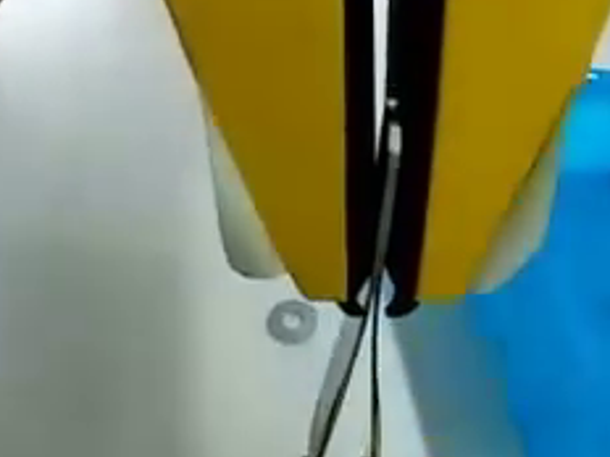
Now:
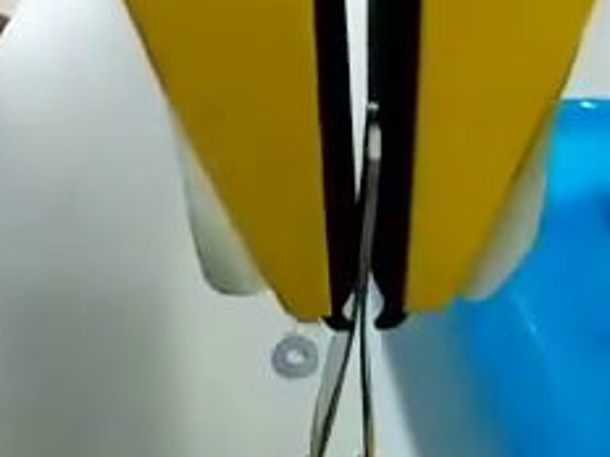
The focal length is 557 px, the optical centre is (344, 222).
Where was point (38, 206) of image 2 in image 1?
[32, 167]
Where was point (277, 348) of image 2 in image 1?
[273, 311]
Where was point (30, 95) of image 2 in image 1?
[29, 61]
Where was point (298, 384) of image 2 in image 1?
[294, 351]
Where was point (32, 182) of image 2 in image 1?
[28, 144]
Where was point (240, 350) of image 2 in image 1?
[241, 318]
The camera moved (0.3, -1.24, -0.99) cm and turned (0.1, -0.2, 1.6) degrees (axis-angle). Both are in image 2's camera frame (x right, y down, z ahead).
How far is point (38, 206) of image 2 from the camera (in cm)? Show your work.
In image 1: (32, 167)
Lens distortion: too large to triangulate
Depth by eye ≈ 22.9 cm
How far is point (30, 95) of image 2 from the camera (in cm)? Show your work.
In image 1: (29, 61)
Lens distortion: too large to triangulate
Depth by eye ≈ 29.3 cm
